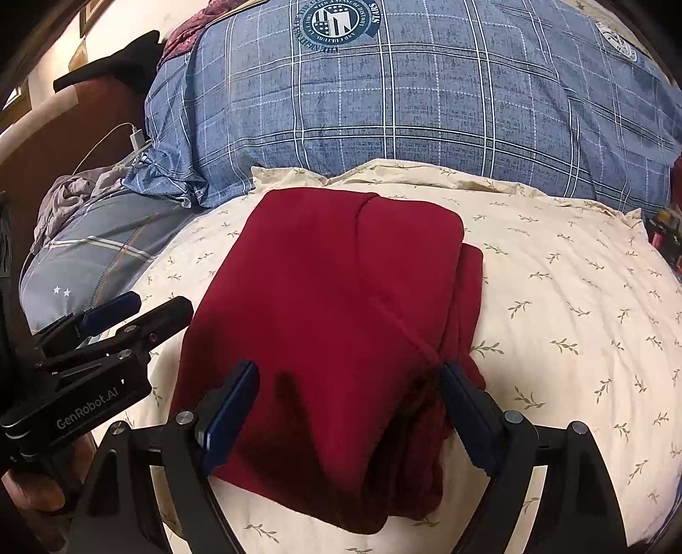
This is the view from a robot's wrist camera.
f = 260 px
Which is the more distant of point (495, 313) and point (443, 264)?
Point (495, 313) lies farther out.
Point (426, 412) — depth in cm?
Somewhere near 11 centimeters.
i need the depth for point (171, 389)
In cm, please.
Estimated at 18 centimeters.
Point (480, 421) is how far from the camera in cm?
Around 7 centimeters.
